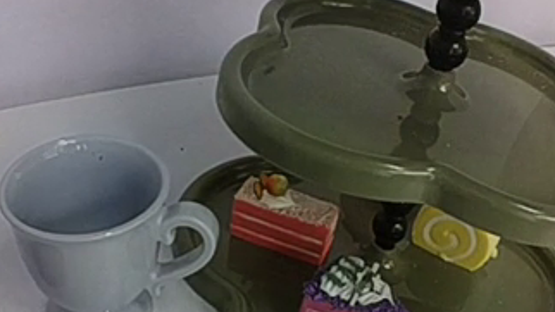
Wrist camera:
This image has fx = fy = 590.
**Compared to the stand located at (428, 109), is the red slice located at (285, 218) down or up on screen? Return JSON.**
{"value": "down"}

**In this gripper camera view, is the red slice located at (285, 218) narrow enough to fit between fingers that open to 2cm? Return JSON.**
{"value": false}

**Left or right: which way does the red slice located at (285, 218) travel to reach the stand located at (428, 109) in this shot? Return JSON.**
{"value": "right"}

